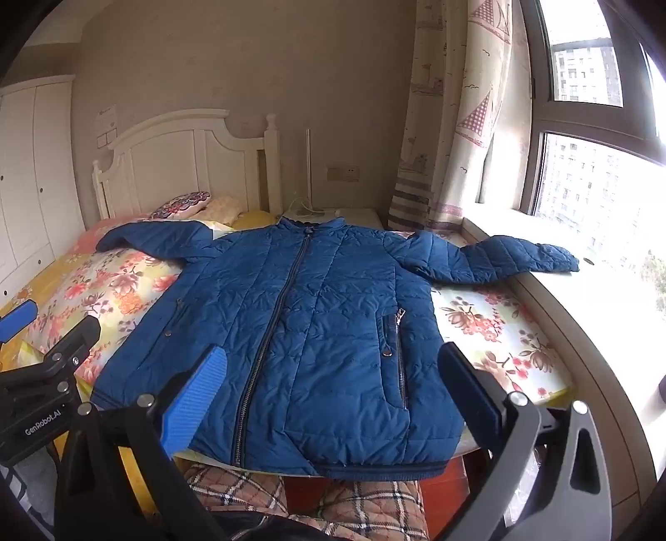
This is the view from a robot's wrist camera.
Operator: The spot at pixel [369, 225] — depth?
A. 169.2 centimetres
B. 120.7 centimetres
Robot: B
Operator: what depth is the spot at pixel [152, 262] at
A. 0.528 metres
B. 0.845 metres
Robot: A
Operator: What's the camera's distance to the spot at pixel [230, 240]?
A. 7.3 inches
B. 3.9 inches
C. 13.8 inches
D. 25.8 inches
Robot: D
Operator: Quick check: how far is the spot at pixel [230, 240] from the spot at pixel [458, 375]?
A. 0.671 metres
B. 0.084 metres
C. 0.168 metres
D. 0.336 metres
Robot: A
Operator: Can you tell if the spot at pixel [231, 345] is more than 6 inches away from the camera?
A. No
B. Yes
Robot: B
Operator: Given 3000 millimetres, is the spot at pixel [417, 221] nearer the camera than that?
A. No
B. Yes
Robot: B
